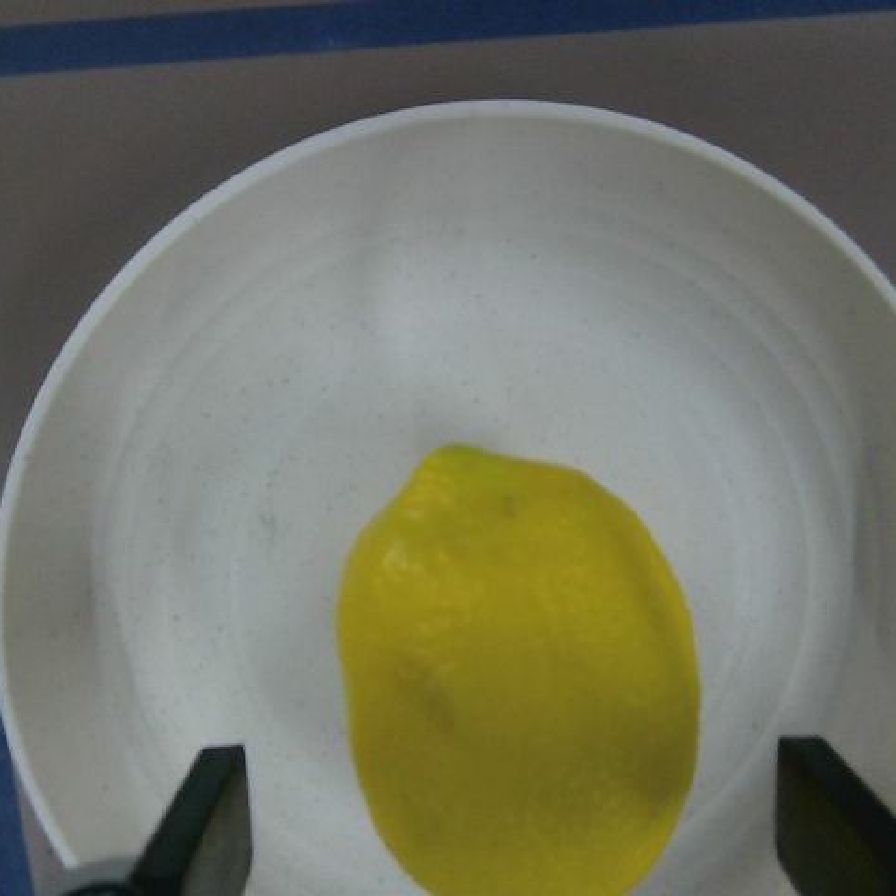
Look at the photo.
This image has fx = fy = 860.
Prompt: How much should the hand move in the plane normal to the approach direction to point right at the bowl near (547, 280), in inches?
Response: Shift 0.4in right and 3.6in up.

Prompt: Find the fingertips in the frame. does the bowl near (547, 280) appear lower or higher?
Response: The bowl near (547, 280) is higher in the frame.

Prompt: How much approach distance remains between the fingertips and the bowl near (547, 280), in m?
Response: Around 0.033m to go.

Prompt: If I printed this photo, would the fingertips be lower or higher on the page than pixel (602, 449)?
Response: The fingertips are lower in the photo.

